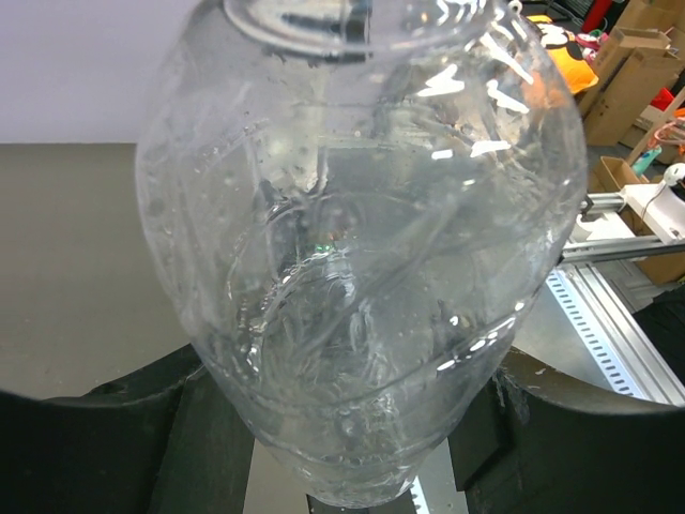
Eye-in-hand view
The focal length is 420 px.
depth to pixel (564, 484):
0.063 m
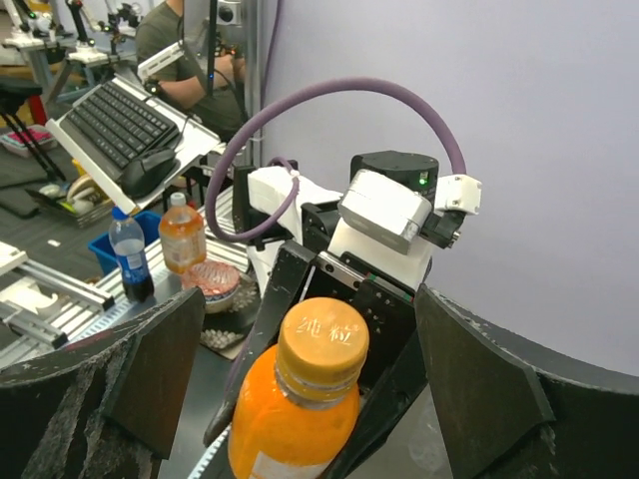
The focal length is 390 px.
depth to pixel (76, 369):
0.073 m
